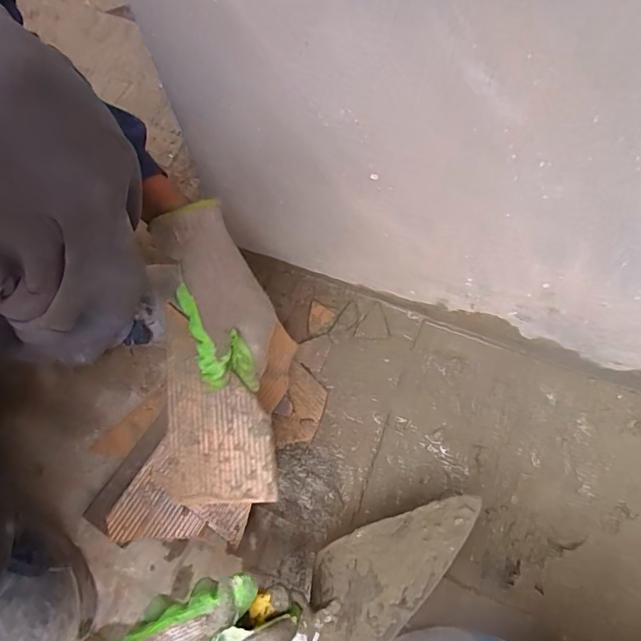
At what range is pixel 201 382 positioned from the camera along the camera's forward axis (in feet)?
1.358

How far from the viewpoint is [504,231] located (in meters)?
0.360

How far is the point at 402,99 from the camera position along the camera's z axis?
28.2 cm

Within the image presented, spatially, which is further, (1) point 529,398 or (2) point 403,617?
(1) point 529,398

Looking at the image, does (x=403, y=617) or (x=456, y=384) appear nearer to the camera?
(x=403, y=617)

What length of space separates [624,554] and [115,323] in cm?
58.2

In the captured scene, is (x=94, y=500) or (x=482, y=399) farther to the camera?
(x=482, y=399)

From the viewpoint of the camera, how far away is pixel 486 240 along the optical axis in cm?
37.9

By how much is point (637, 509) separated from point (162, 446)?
52.9 centimetres

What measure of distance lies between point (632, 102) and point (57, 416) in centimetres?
61.2

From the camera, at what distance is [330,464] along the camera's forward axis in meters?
0.518

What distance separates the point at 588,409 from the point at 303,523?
14.18 inches

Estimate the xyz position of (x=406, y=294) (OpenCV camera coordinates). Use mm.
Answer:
(101, -31, 528)

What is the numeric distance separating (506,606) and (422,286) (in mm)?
349

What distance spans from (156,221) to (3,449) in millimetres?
365

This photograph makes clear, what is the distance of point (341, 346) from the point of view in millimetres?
563

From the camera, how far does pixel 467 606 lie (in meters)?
0.471

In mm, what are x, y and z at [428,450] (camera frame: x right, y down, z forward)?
(127, 153, 528)

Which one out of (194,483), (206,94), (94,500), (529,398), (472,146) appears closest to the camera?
(472,146)

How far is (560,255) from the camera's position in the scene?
362mm

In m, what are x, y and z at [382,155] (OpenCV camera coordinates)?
(0.046, -0.123, 0.332)

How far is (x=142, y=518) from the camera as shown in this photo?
1.538ft

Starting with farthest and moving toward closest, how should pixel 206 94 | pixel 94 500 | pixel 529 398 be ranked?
pixel 529 398, pixel 94 500, pixel 206 94
